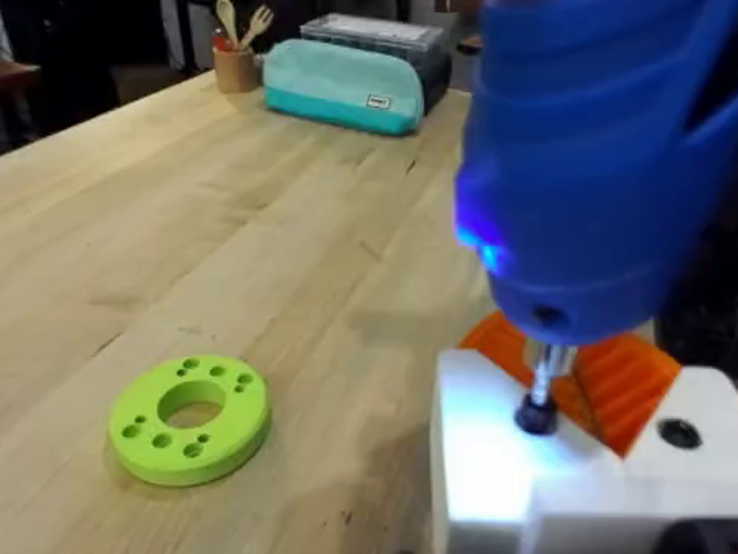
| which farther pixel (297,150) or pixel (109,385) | pixel (297,150) |
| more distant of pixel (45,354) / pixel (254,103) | pixel (254,103) |
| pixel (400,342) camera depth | 42.4 cm |
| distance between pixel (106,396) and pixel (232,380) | 8.4 cm |
